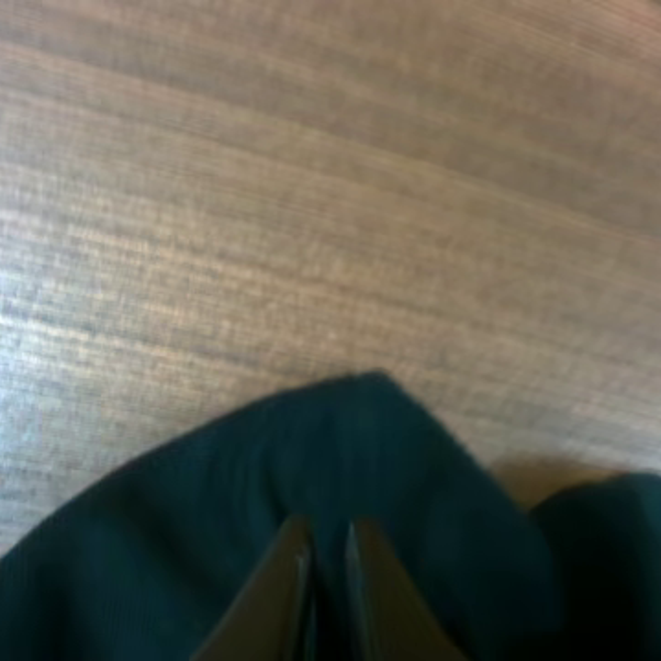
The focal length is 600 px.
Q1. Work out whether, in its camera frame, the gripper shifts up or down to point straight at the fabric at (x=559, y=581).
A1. down

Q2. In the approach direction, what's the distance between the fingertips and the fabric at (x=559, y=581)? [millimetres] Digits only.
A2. 37

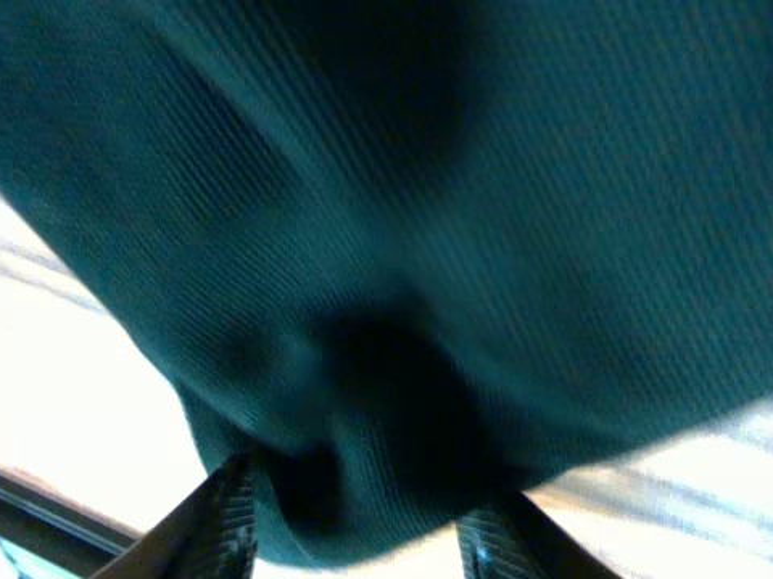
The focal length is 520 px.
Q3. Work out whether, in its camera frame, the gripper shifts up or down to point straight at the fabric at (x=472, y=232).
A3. up

